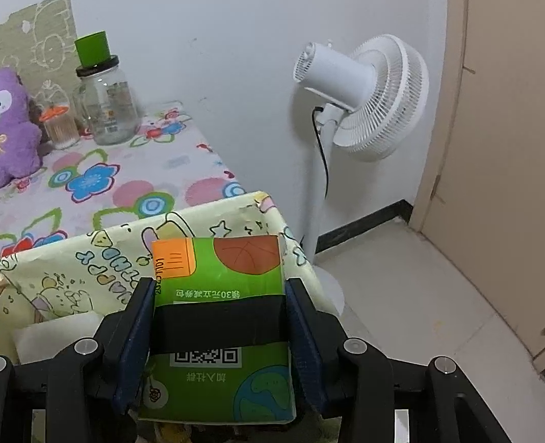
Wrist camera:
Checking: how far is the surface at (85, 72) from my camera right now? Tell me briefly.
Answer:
Close to 36.9 cm.
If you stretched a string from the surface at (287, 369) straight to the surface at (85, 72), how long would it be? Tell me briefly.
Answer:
My estimate is 47.6 cm.
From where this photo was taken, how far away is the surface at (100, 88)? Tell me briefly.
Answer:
Looks like 39.4 cm.
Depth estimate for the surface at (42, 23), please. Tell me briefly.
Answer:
About 36.9 cm.
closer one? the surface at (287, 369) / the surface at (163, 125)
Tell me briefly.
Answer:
The surface at (287, 369) sits closer.
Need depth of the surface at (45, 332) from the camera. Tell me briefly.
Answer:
15.2 cm or so.
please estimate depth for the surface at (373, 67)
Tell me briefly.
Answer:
Around 57.1 cm.
